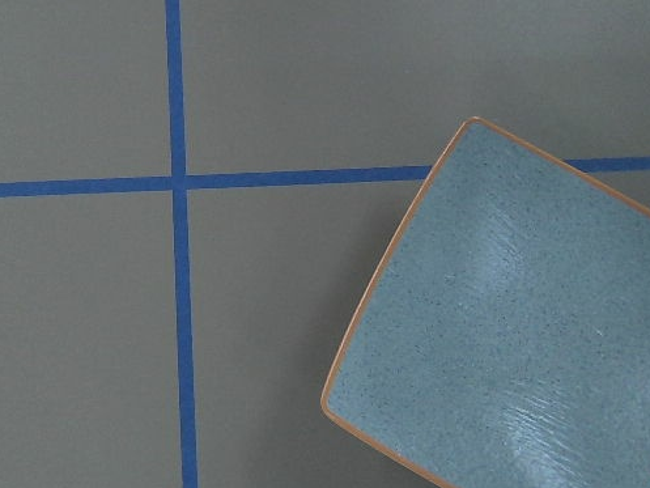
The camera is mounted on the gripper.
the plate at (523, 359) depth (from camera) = 39.4 cm
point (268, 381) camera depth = 41.8 cm
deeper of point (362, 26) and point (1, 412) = Point (362, 26)
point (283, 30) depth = 44.5 cm
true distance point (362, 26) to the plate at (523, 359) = 26.1 cm
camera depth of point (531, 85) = 46.4 cm
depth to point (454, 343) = 38.9 cm
